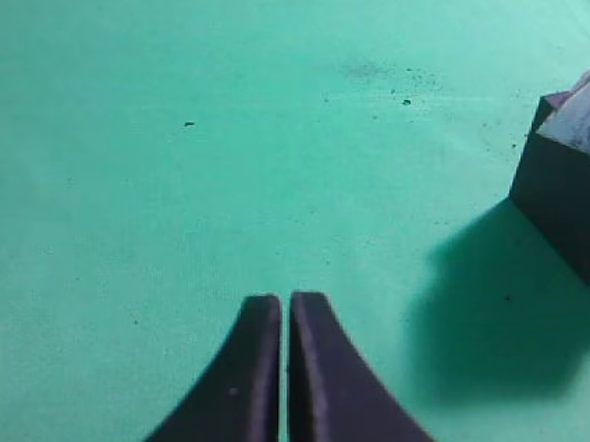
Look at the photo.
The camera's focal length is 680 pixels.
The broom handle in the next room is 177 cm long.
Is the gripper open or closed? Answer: The gripper is almost fully closed, with just a thin gap between its fingers.
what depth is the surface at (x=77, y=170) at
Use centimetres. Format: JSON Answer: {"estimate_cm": 35.4}
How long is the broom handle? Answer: 177 cm
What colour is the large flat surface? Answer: Teal green
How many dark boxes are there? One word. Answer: One
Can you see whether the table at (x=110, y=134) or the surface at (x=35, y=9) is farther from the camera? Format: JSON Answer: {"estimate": "surface at (x=35, y=9)"}
